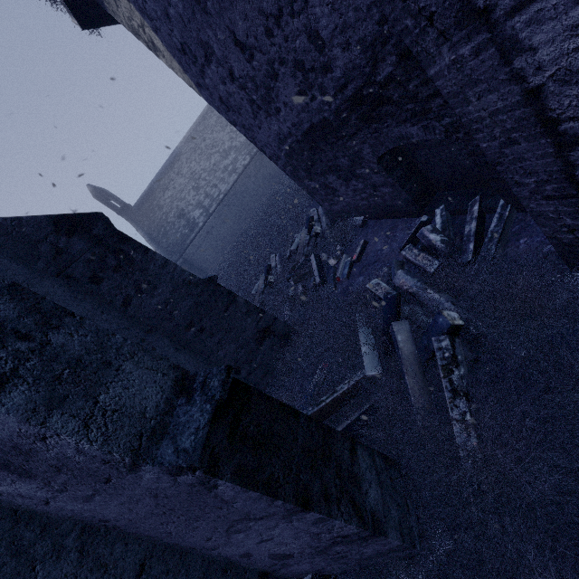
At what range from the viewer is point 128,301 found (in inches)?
172

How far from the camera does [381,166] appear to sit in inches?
177

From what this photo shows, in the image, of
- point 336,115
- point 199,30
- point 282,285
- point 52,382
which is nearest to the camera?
point 52,382

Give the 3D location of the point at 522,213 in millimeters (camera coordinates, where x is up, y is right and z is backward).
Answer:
(928, 2827, -3514)

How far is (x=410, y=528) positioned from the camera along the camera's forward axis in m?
2.18

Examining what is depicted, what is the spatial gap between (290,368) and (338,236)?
3.34 meters

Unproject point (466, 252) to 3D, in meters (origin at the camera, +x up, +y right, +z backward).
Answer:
(0.43, 2.06, -3.38)

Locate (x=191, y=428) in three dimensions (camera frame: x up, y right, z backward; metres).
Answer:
(-0.77, -0.55, -1.61)

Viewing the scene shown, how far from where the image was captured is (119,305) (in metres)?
4.31

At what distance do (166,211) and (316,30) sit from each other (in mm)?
27235

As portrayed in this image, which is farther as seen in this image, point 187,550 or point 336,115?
point 336,115

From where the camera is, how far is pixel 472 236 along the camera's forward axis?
12.1ft

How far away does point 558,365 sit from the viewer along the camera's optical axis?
2.16 m

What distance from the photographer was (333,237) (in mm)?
6668

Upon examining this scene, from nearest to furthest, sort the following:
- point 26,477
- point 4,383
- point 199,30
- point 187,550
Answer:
point 4,383
point 26,477
point 187,550
point 199,30

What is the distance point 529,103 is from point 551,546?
8.44ft

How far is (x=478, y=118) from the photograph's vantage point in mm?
1847

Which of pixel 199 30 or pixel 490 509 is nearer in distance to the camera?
pixel 490 509

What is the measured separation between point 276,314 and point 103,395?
5.54 m

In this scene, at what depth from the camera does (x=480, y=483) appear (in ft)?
6.97

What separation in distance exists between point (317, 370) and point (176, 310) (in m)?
2.45

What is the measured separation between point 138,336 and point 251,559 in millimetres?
2921

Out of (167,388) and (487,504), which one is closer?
(167,388)
